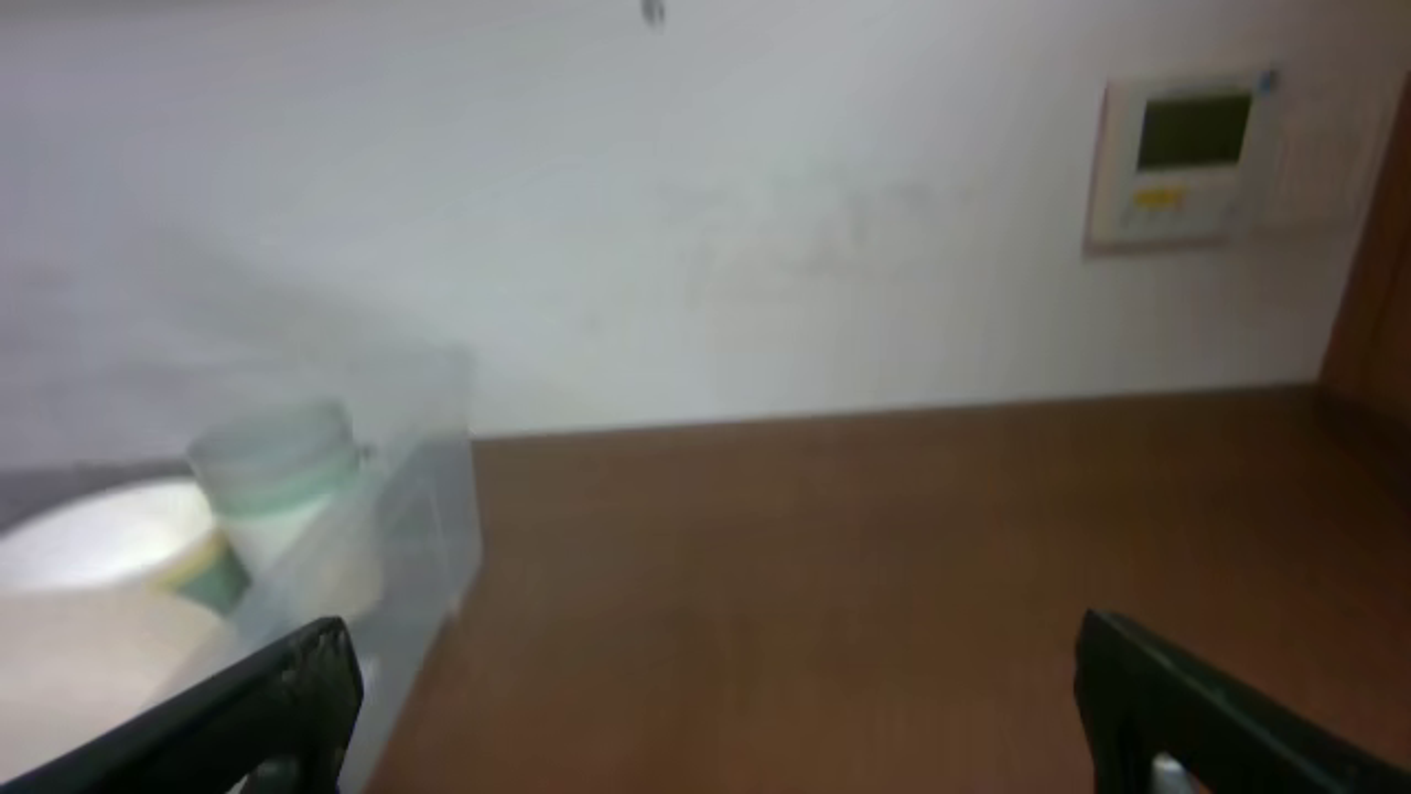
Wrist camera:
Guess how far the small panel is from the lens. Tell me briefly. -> Depth: 0.560 meters.
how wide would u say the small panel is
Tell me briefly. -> The small panel: about 0.138 meters.
